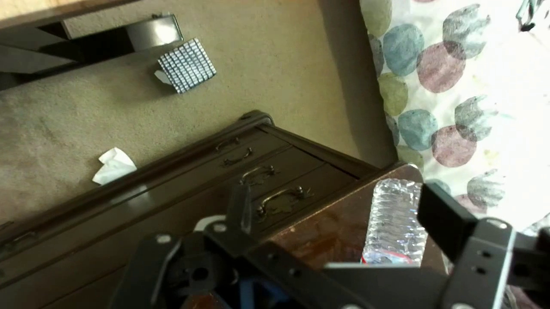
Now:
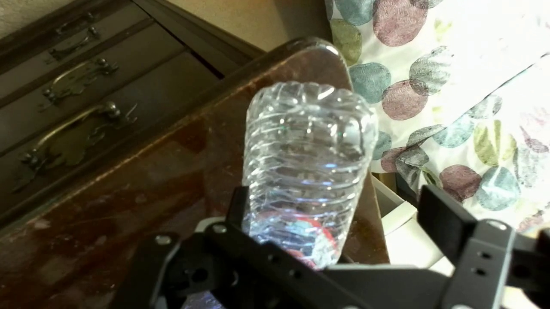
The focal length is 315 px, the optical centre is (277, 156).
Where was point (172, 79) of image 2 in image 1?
[325, 177]
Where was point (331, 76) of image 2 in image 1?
[415, 178]
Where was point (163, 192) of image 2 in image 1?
[336, 224]
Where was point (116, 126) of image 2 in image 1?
[303, 197]
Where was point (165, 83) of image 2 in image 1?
[322, 179]
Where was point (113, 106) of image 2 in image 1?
[300, 188]
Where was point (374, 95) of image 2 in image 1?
hidden
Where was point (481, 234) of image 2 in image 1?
on the gripper
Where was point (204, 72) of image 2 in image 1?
[343, 174]
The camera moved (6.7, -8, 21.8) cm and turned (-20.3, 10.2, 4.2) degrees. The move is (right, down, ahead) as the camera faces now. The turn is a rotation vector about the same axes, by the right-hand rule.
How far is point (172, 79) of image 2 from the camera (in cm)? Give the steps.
Same point in image 1: (325, 177)
Lens distortion: small
Corrected for the turn = (325, 177) rotated by (20.3, -10.2, -4.2) degrees = (266, 61)
Disparity in x = 266 - 172 = 94 px
Pixels from centre = 266 - 277 = -11 px
Depth = (focal length * move right - pixels from centre * move ahead) / disparity = (315 * 6.7 - (-11) * 21.8) / 94 = (2110.5 - (-239.8)) / 94 = 2350.3 / 94 = 25.0 cm
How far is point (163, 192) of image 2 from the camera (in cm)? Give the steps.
Same point in image 1: (336, 224)
Lens distortion: small
Corrected for the turn = (336, 224) rotated by (20.3, -10.2, -4.2) degrees = (279, 108)
Disparity in x = 279 - 163 = 116 px
Pixels from centre = 279 - 277 = 2 px
Depth = (focal length * move right - pixels from centre * move ahead) / disparity = (315 * 6.7 - 2 * 21.8) / 116 = (2110.5 - 43.6) / 116 = 2066.9 / 116 = 17.8 cm
